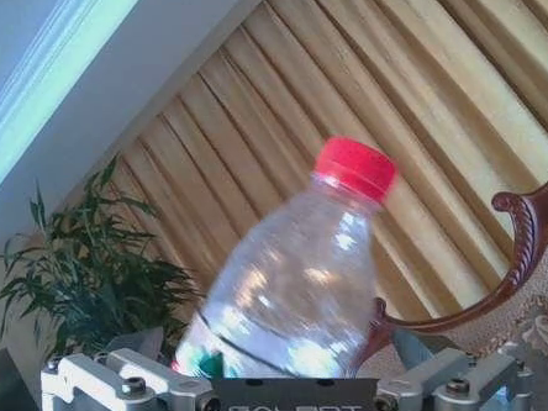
Input: Tell me the distance from the viewpoint to the surface at (x=29, y=43). I need it in centimetres. Reply in plain English.
Output: The surface at (x=29, y=43) sits about 196 centimetres away.
Input: distance from camera to the surface at (x=369, y=53) in centimetres? Reply in plain English.
Output: 221 centimetres, roughly.
Input: please estimate depth for the surface at (x=477, y=17)
I need it in centimetres. Reply in plain English.
Output: About 203 centimetres from the camera.
Input: Which is the closer of the two, the surface at (x=469, y=284) or the surface at (x=201, y=121)? Reply in plain English.
Output: The nearer one is the surface at (x=469, y=284).
